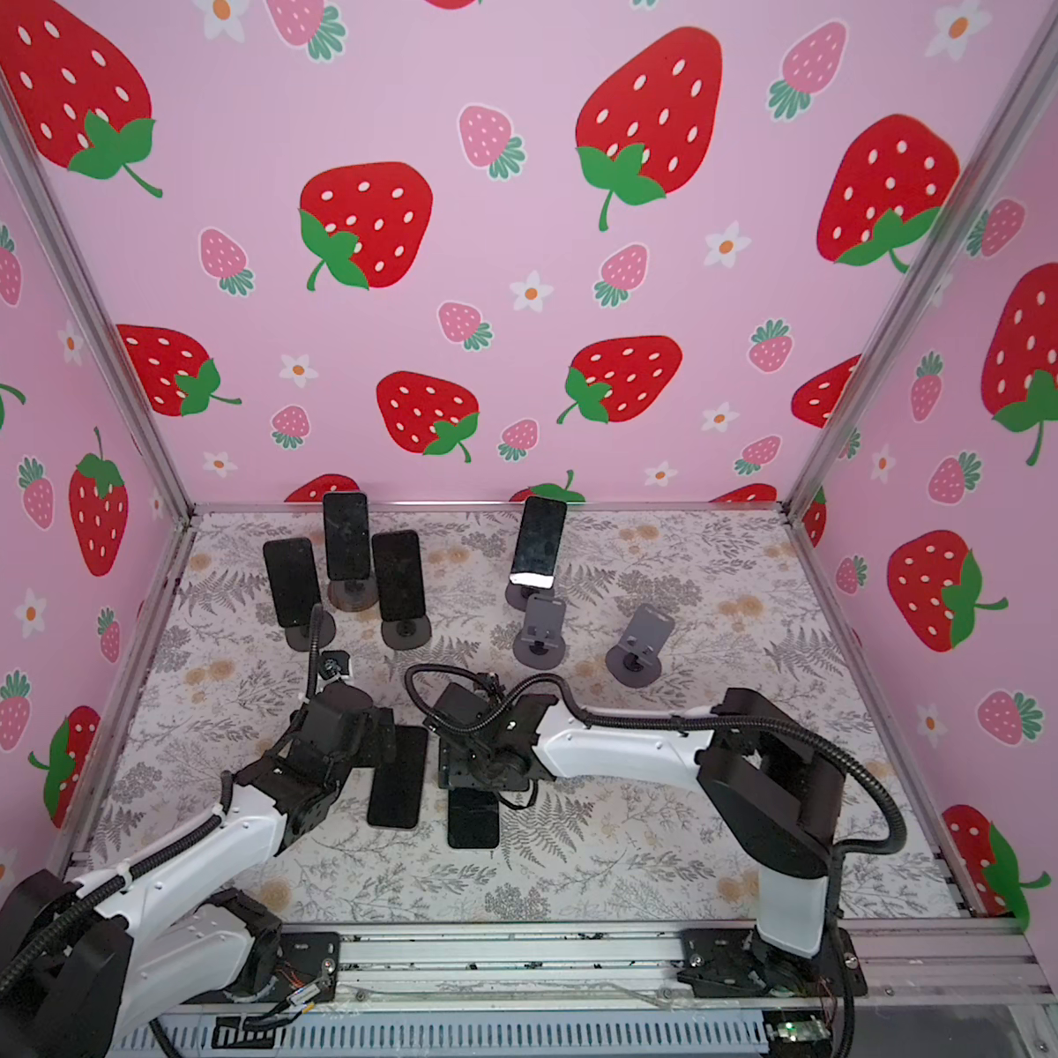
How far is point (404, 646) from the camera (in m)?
1.042
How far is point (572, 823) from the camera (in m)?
0.862
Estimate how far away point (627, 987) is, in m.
0.743
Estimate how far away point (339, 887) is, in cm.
81.4
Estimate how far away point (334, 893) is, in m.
0.810
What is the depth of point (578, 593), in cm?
110.6
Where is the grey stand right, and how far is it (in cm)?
(650, 629), 95.1 cm
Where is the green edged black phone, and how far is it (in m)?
(536, 558), 1.034 m
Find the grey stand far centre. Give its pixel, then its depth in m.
(517, 592), 1.106 m
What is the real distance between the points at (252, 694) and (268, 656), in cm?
6.8
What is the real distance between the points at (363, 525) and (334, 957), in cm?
58.8
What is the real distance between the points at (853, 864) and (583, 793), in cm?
35.0
